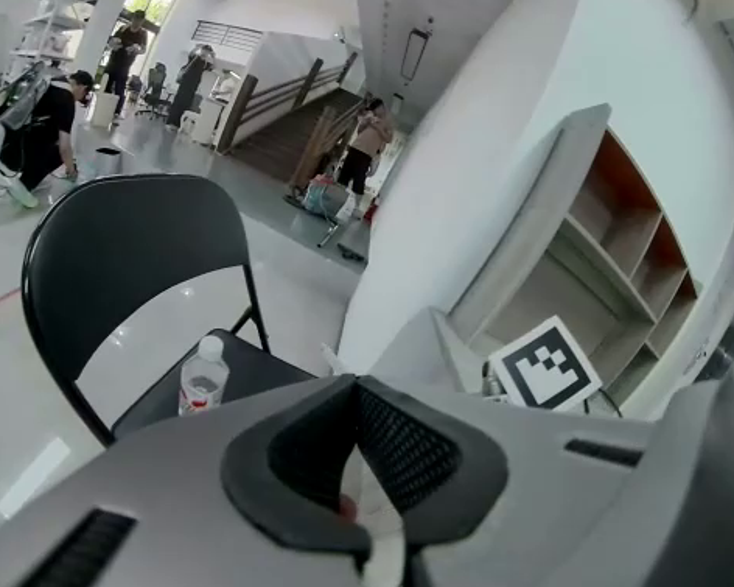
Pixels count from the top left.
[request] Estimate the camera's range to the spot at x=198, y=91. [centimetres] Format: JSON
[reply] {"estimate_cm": 250.9}
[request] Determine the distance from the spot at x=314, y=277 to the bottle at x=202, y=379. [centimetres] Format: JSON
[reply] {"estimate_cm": 149.0}
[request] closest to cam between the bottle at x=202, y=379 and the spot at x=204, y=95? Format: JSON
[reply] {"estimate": "bottle at x=202, y=379"}
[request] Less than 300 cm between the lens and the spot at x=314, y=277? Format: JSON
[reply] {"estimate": true}
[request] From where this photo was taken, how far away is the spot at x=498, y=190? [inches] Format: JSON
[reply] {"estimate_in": 18.3}
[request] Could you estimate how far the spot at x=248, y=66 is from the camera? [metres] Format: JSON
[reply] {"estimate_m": 2.220}
